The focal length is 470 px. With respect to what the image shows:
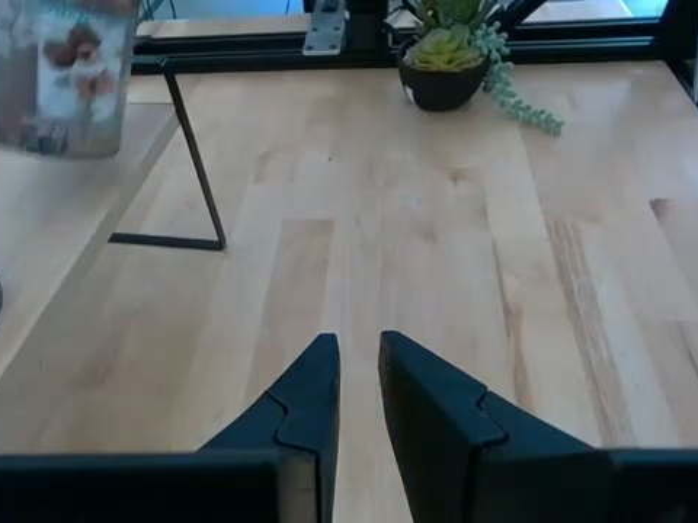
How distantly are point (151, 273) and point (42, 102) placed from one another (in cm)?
20.1

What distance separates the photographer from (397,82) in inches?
23.56

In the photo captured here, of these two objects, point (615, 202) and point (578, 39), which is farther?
point (578, 39)

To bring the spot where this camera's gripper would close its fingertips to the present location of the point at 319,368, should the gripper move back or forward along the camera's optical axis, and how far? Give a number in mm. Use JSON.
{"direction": "back", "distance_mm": 26}

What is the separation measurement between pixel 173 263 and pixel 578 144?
42.0 centimetres

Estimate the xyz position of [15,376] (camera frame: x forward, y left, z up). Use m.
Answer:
(0.189, 0.143, -0.050)

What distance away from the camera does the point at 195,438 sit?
309 millimetres

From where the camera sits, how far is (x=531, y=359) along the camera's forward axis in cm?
34.4

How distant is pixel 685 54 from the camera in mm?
588

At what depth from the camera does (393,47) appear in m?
0.616

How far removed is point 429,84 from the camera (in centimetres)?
51.7

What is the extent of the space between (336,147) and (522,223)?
0.681 ft

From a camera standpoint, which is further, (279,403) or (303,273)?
(303,273)

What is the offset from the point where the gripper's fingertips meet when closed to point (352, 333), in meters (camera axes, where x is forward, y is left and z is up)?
(0.251, -0.001, -0.035)

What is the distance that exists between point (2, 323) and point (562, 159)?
48.5 cm

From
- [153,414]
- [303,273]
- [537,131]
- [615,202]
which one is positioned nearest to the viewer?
[153,414]

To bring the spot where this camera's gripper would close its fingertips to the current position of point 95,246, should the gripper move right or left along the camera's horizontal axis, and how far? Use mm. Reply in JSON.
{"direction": "left", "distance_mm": 133}

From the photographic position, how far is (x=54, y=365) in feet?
1.136

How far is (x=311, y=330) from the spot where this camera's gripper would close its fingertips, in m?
0.258

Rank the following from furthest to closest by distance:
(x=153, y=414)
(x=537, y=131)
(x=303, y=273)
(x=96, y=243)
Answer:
(x=537, y=131) > (x=303, y=273) > (x=153, y=414) > (x=96, y=243)

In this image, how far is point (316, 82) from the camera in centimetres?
60.8

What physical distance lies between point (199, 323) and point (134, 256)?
0.106 meters

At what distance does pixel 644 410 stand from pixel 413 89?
37.8cm

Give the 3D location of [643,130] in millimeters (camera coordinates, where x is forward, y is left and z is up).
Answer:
(514, -305, 137)

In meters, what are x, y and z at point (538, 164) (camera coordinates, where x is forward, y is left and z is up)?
(0.484, -0.187, 0.096)

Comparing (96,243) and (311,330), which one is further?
(311,330)

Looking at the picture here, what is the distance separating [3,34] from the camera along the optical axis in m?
0.205
